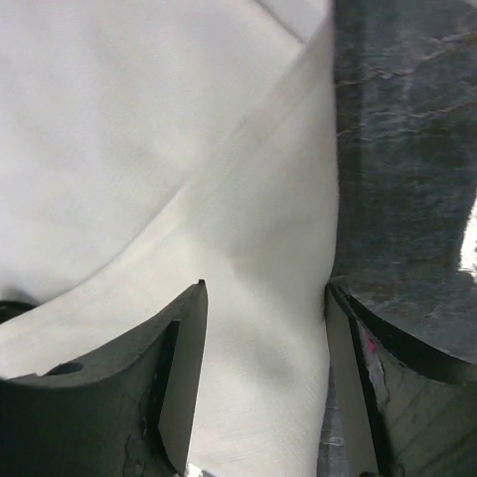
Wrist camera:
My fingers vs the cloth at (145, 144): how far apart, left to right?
Left 5.5 centimetres
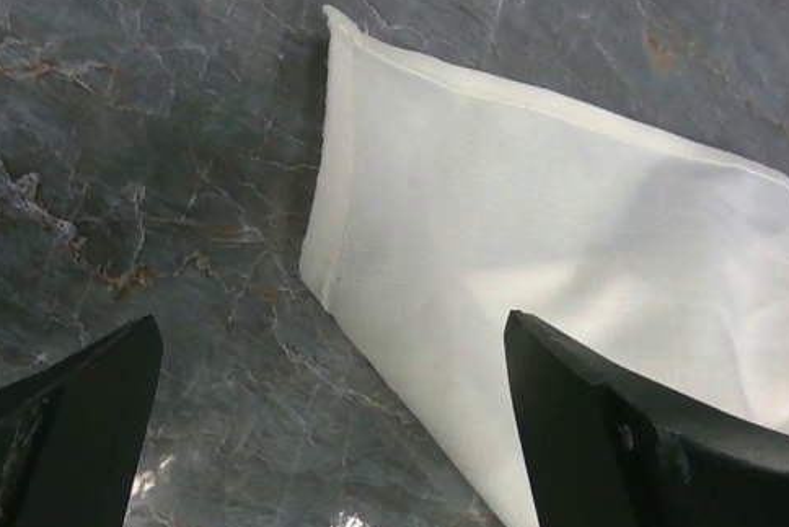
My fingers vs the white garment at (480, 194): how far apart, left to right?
Right 5.0 centimetres
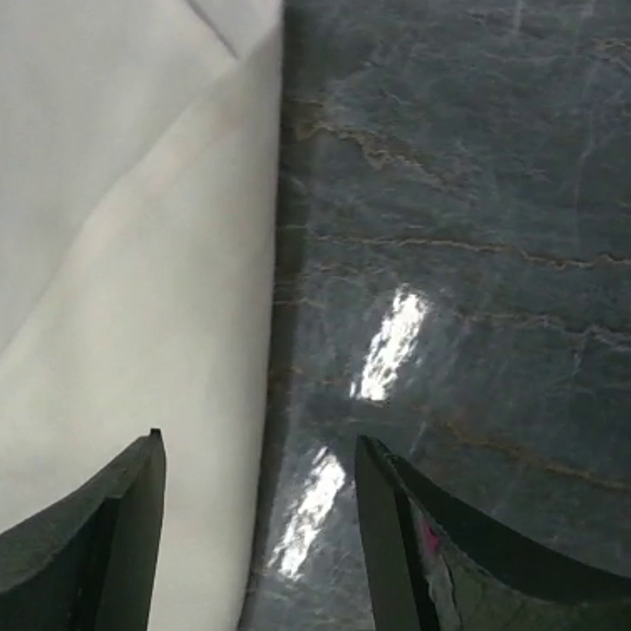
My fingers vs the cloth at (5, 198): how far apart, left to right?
Left 9.2 centimetres
